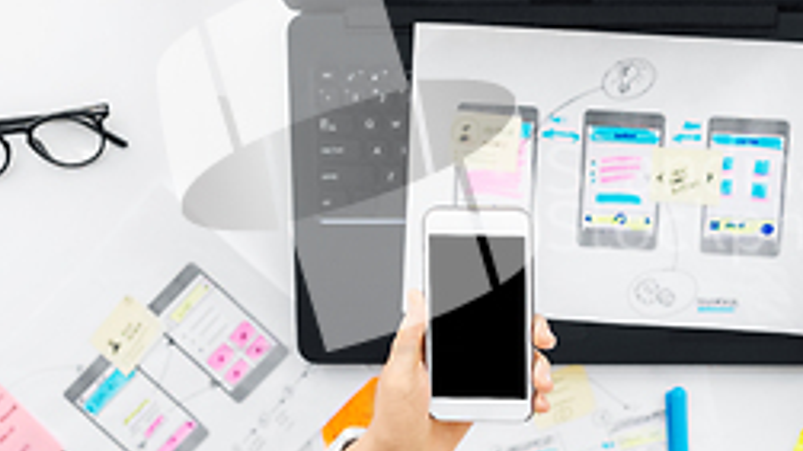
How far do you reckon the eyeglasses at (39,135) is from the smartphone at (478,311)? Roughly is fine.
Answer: The distance is about 37 centimeters.
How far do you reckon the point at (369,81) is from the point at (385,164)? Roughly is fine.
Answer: The distance is about 6 centimeters.
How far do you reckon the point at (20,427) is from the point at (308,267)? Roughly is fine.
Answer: The distance is about 25 centimeters.
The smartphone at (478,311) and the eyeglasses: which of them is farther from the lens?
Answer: The eyeglasses is farther.
